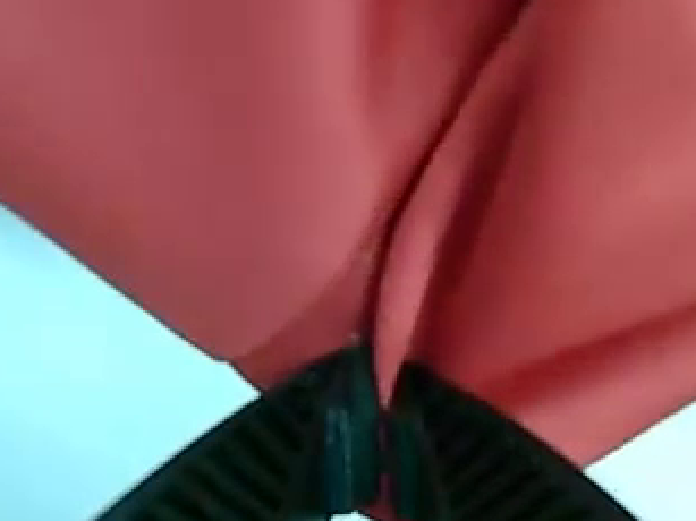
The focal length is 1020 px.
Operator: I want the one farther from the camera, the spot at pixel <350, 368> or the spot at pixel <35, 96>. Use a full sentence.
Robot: As for the spot at pixel <350, 368> and the spot at pixel <35, 96>, the farther away is the spot at pixel <35, 96>.
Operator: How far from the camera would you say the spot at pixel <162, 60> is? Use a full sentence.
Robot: The scene depth at the spot at pixel <162, 60> is 152 millimeters.
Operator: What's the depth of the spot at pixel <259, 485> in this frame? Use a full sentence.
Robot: Seen from the camera, the spot at pixel <259, 485> lies at a depth of 107 millimeters.
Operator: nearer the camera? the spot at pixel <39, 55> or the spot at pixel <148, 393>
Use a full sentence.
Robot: The spot at pixel <39, 55> and the spot at pixel <148, 393> differ in depth, and the closer of them is the spot at pixel <39, 55>.
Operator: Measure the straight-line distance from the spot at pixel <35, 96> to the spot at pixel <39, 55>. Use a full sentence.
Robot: In the real scene, the spot at pixel <35, 96> and the spot at pixel <39, 55> are separated by 6 millimeters, point to point.
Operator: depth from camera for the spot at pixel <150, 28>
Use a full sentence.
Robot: Relative to the camera, the spot at pixel <150, 28> sits at a depth of 151 millimeters.
